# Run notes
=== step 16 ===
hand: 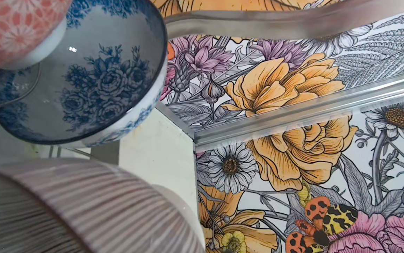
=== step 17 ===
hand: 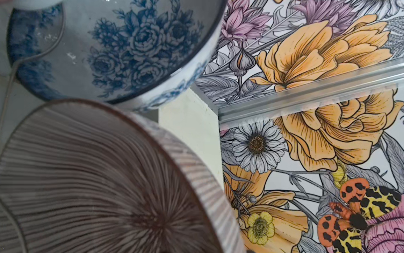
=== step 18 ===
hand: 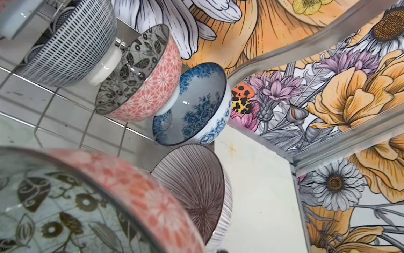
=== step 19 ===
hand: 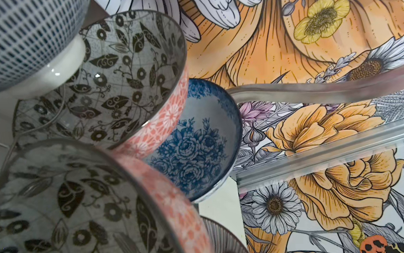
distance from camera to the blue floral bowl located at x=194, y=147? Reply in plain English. Around 242 millimeters.
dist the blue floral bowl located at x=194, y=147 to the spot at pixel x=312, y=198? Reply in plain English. Close to 422 millimeters.
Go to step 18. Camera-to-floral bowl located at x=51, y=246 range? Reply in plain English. 118 millimeters or so.
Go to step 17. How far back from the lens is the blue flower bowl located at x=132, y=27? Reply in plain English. It's about 169 millimeters away.
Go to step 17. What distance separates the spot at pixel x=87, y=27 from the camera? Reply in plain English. 160 millimeters from the camera.
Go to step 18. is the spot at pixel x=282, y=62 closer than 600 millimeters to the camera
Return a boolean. true
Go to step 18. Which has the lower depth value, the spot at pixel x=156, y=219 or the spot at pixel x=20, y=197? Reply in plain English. The spot at pixel x=156, y=219 is closer to the camera.
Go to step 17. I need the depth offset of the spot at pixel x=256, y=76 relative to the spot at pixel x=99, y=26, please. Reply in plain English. The spot at pixel x=256, y=76 is 299 millimeters farther back.
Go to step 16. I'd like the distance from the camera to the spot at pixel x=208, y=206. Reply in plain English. Around 558 millimeters.
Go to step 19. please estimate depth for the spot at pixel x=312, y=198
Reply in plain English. Roughly 539 millimeters.
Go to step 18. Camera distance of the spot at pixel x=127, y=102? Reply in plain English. Somewhere near 220 millimeters.
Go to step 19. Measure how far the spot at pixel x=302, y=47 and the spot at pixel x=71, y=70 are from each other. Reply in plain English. It comes to 293 millimeters.
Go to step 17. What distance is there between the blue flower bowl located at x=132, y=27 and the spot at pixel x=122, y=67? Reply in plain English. 29 millimeters
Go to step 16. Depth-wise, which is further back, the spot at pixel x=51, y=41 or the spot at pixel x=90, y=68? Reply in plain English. The farther one is the spot at pixel x=90, y=68.
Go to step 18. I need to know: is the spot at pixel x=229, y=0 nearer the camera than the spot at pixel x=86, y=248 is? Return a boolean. false
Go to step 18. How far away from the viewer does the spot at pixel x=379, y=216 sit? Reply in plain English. Close to 467 millimeters.
